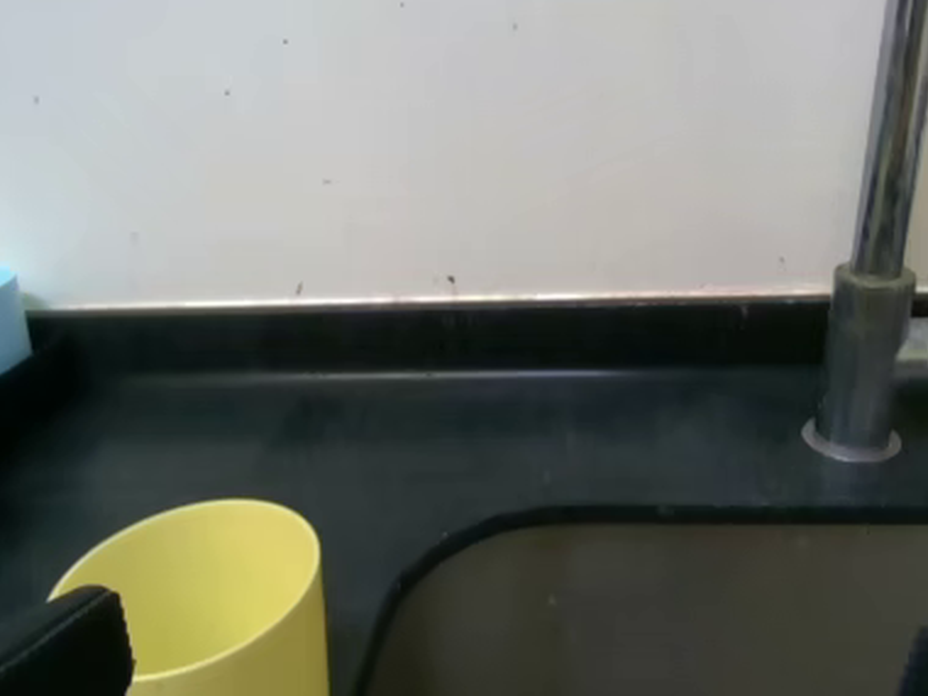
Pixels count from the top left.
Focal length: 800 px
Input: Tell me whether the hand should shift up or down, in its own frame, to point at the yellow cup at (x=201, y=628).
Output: down
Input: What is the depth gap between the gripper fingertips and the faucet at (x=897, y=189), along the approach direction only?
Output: about 29.5 cm
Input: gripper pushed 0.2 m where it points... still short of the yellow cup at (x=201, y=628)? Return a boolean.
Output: false
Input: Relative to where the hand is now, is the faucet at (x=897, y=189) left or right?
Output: right
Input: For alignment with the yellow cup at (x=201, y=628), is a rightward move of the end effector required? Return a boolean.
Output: false
